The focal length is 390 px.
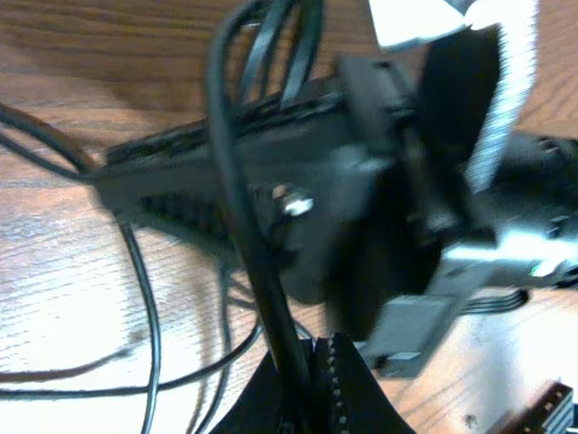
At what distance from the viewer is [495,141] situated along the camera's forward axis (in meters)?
0.10

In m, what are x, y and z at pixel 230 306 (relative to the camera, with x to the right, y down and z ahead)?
(-0.035, 0.054, 0.238)

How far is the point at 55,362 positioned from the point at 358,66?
18.8 centimetres

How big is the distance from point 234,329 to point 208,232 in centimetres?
12.5

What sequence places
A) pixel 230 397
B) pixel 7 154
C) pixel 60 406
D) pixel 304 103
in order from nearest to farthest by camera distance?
pixel 304 103 → pixel 7 154 → pixel 60 406 → pixel 230 397

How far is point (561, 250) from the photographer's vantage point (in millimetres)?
112

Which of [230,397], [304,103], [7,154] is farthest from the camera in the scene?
[230,397]

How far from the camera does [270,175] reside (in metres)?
0.11

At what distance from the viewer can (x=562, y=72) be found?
44.7 centimetres

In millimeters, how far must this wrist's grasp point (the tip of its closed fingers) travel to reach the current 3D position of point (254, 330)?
160

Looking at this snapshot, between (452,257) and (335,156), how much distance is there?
3.7 cm

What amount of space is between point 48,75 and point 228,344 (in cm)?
16.7

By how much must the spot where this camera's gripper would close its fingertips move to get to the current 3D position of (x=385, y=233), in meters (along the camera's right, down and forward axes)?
(0.021, -0.029, 0.009)

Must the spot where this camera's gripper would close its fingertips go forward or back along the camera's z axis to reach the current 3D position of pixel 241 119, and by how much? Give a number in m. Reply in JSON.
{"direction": "forward", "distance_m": 0.027}

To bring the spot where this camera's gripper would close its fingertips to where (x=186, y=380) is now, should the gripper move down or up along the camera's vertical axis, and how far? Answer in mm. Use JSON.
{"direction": "down", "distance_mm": 60}

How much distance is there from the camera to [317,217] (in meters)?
0.11

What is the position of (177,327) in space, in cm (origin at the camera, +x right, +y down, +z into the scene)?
(-6.2, 6.1, 22.1)

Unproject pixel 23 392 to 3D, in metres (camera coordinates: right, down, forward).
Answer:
(-0.121, 0.080, 0.184)

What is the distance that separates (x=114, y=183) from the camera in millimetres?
124

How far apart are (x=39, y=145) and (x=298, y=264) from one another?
0.13 m

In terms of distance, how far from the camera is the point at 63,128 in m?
0.18

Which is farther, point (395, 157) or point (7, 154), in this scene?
point (7, 154)

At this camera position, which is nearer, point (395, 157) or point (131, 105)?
point (395, 157)

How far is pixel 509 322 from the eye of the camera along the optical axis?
1.468ft

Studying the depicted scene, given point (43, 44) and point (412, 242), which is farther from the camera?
point (43, 44)

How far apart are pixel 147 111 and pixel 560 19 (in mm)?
479

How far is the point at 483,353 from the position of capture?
0.42 m
